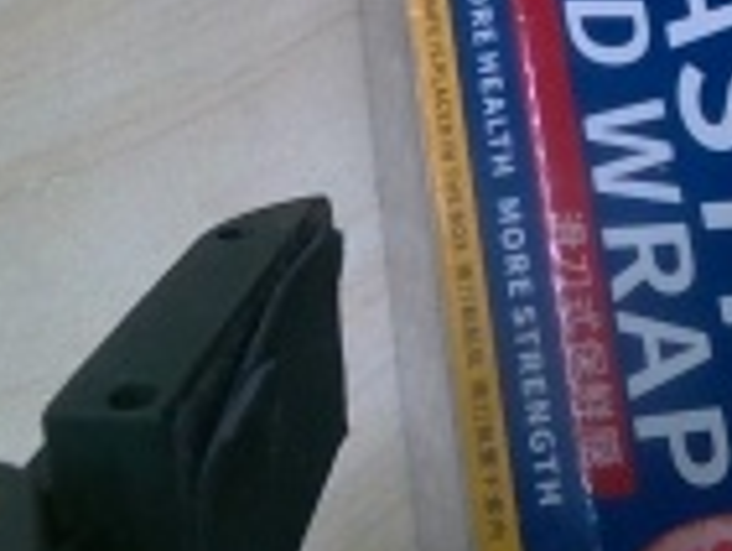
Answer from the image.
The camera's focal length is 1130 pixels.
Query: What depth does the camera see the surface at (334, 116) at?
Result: The camera is 6.9 inches from the surface at (334, 116).
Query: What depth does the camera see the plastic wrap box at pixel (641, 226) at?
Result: The camera is 4.5 inches from the plastic wrap box at pixel (641, 226).
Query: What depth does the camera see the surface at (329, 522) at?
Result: The camera is 6.4 inches from the surface at (329, 522).
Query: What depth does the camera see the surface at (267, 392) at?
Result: The camera is 3.3 inches from the surface at (267, 392).
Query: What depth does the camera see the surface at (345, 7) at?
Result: The camera is 7.1 inches from the surface at (345, 7).
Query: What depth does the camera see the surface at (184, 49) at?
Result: The camera is 7.0 inches from the surface at (184, 49).
